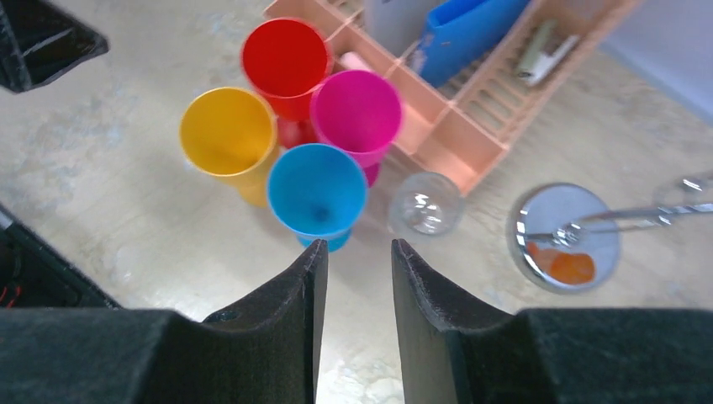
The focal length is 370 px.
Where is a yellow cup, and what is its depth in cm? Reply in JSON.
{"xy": [229, 134], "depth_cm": 37.5}
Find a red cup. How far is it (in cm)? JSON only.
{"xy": [286, 55], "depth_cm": 37.0}
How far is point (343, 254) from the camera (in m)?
0.465
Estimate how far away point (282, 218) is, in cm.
31.2
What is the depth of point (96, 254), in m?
0.445
